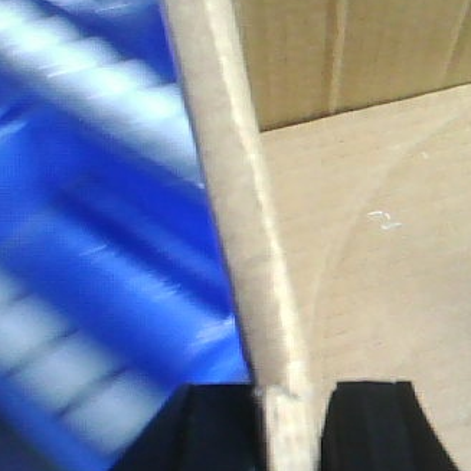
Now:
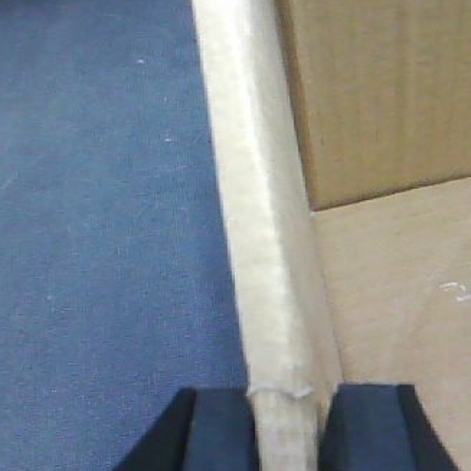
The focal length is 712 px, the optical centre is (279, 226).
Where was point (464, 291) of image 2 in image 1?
[389, 220]
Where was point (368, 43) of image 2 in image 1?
out of view
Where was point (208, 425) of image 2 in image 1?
on the gripper
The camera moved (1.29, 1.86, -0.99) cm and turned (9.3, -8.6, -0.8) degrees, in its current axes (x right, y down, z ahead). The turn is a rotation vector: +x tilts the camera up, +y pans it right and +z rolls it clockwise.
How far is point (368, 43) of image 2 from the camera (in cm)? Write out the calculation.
Same point in image 1: out of view, so can't triangulate
Depth: about 26.1 cm
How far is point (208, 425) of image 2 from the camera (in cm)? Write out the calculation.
Same point in image 1: it moves with the camera, so can't triangulate
Depth: about 9.4 cm
